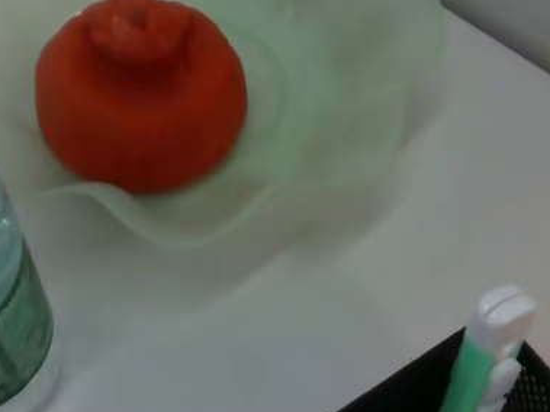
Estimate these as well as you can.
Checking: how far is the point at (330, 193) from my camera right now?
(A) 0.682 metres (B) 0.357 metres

(B) 0.357 metres

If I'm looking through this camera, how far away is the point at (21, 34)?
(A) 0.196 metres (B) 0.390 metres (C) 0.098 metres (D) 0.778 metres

(B) 0.390 metres

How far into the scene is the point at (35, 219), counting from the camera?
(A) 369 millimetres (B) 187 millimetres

(A) 369 millimetres

